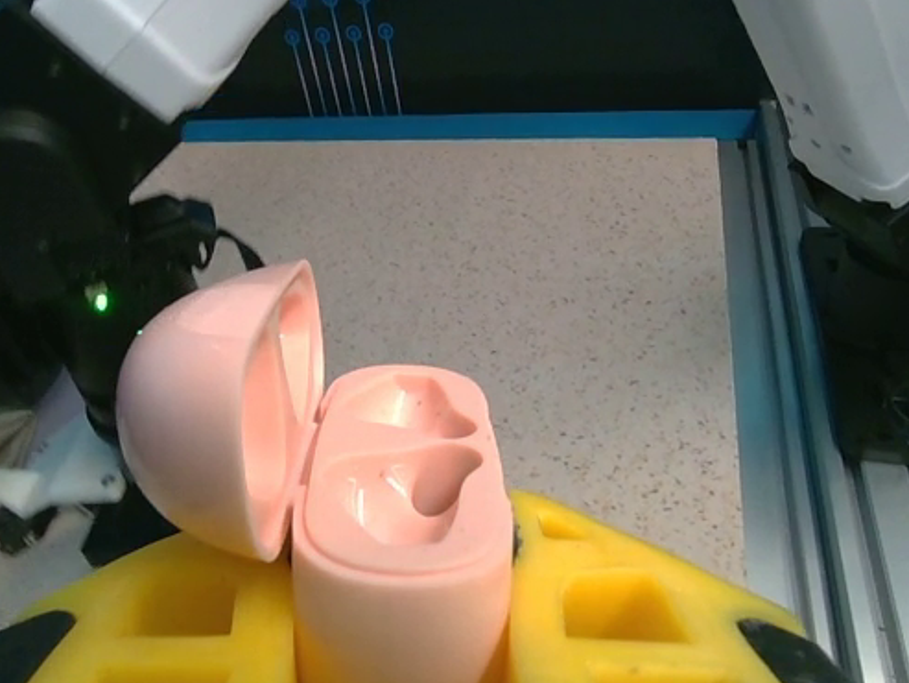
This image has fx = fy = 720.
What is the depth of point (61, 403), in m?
0.522
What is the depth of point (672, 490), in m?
0.389
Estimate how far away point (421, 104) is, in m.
0.797
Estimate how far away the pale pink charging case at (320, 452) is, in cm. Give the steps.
Physical span ≈ 4.4 cm
Edges: (197, 292), (494, 678)
Span in pixels = √((494 - 197)² + (678 - 292)²) = 487 px
Distance = focal length × physical span / span in pixels = 720 × 4.4 / 487 = 6.5 cm
